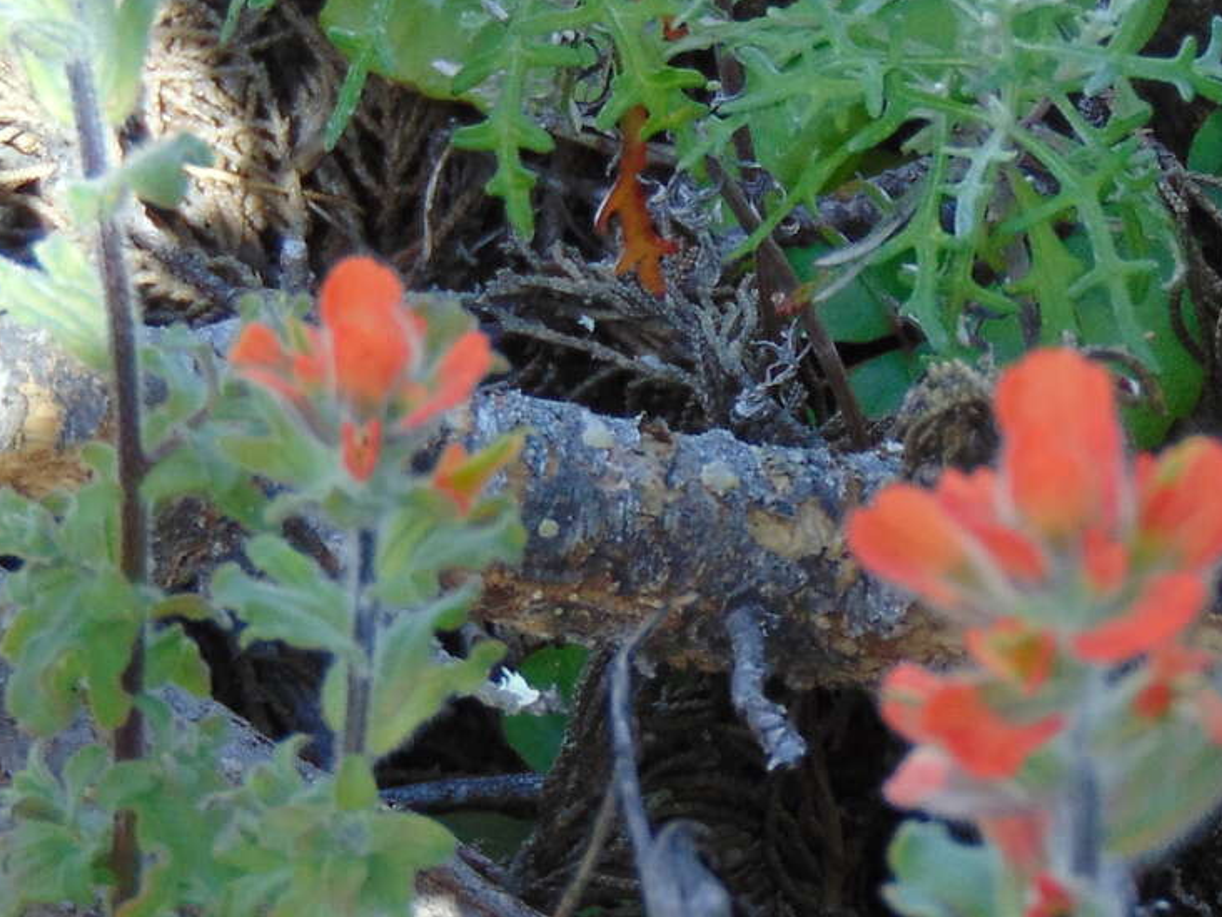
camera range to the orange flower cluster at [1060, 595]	0.404 meters.
